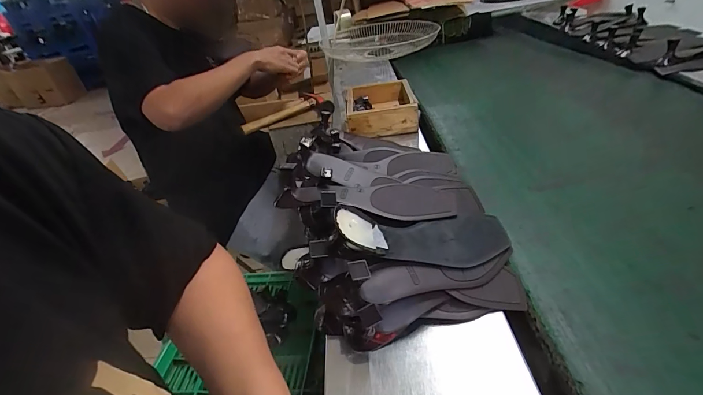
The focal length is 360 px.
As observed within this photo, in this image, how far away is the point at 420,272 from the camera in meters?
0.40

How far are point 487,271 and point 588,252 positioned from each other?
15.6cm

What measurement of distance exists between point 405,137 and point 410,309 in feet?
1.53

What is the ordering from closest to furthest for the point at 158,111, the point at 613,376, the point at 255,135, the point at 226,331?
the point at 226,331, the point at 613,376, the point at 158,111, the point at 255,135

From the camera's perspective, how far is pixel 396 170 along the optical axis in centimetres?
56.4

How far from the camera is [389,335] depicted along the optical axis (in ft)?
1.24

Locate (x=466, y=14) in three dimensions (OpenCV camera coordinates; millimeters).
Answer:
(502, -803, 1570)

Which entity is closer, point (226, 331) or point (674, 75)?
point (226, 331)

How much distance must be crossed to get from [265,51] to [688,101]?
92.6 cm

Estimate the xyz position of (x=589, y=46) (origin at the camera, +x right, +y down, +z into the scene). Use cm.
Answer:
(77.3, -49.1, 116.6)

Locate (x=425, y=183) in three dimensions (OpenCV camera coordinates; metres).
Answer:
(0.107, -0.020, 0.519)

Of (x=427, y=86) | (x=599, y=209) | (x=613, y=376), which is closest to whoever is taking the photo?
(x=613, y=376)

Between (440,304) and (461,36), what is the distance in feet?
5.11

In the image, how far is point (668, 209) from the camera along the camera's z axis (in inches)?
20.35

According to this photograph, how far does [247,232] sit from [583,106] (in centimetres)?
88.1

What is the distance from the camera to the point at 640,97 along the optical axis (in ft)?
2.79

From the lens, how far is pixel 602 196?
0.56 metres

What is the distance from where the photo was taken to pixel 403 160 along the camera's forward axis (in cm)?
59.4

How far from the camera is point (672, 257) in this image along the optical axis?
0.45 meters

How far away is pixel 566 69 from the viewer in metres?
1.04

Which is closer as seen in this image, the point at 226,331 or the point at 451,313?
the point at 226,331

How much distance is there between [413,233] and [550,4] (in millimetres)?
1691

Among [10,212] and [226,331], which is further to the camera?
[226,331]
